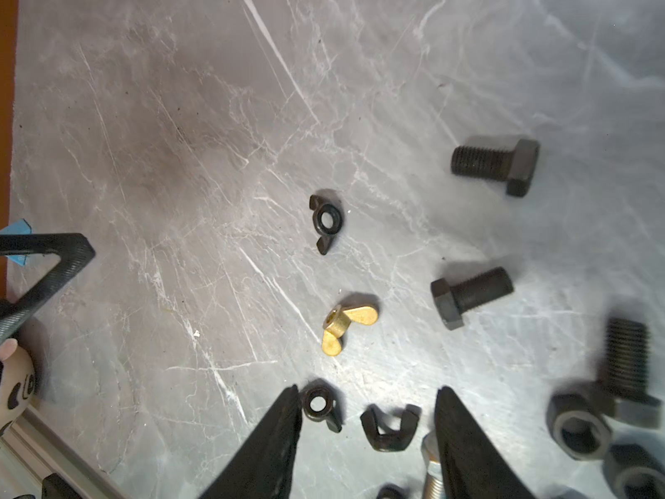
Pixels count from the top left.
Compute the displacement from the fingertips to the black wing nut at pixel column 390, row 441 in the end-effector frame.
1.6 centimetres right, 9.2 centimetres down, 4.0 centimetres forward
